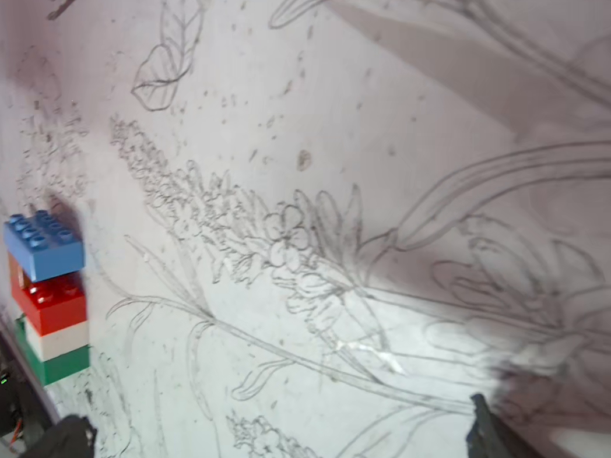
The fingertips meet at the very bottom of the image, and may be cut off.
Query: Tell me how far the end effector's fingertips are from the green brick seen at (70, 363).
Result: around 25.3 cm
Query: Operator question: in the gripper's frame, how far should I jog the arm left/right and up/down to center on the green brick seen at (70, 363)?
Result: left 15.4 cm and down 13.4 cm
